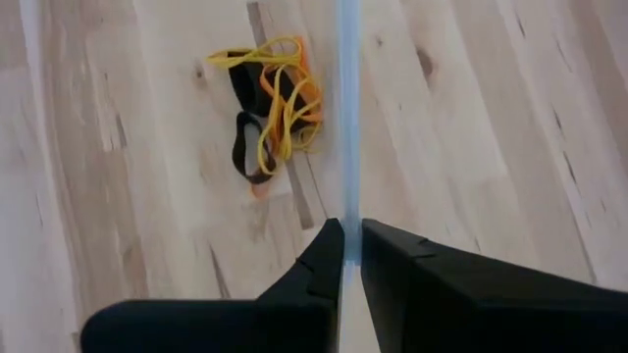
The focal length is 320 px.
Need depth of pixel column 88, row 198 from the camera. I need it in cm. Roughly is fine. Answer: 24 cm.
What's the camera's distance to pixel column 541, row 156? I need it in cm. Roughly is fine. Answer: 27 cm.
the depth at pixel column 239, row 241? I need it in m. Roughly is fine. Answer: 0.24 m.
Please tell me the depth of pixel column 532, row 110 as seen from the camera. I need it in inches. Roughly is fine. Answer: 11 in.
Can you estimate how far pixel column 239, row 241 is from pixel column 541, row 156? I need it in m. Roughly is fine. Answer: 0.26 m.
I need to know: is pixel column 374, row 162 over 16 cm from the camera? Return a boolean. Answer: True
